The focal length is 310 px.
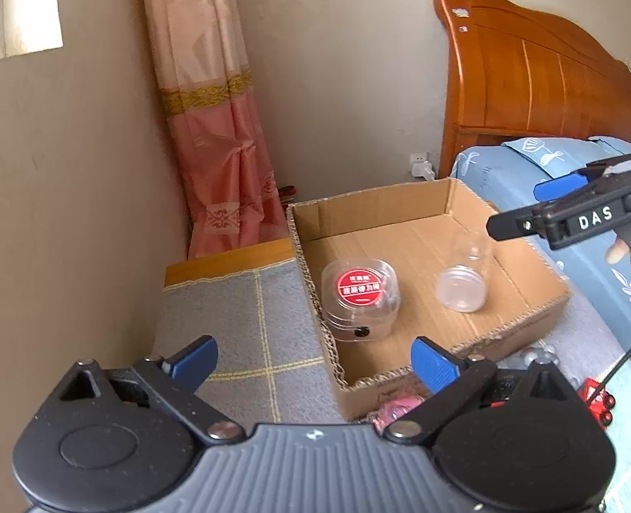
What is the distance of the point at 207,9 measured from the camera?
1.501 ft

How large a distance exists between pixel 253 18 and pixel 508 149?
1.013 m

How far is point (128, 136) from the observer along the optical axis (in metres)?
0.458

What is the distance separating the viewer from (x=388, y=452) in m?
0.050

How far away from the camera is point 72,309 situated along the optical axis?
253mm

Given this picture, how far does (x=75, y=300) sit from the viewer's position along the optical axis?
0.865 ft

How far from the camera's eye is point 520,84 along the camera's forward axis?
33.87 inches

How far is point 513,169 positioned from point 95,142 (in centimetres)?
109.6

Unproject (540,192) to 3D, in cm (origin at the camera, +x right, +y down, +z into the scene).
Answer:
(21.3, -6.3, 23.2)

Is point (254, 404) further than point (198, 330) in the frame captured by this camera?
No

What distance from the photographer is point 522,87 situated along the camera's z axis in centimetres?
86.6

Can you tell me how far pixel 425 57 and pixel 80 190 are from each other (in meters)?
1.157

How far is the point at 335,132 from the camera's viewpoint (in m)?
1.073

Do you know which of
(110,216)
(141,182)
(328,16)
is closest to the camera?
(110,216)

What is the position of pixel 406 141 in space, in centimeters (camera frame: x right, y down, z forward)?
(36.7, -46.4, 115.1)

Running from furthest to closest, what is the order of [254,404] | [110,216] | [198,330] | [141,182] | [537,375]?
[141,182] → [110,216] → [198,330] → [254,404] → [537,375]

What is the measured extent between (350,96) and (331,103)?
0.077 metres

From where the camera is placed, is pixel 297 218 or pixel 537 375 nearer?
pixel 537 375

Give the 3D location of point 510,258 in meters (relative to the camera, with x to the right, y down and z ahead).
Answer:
(0.240, 0.000, 0.329)

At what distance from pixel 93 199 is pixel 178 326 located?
208 mm

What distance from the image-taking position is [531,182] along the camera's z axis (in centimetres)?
78.5

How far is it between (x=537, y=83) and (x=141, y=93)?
1.361 meters
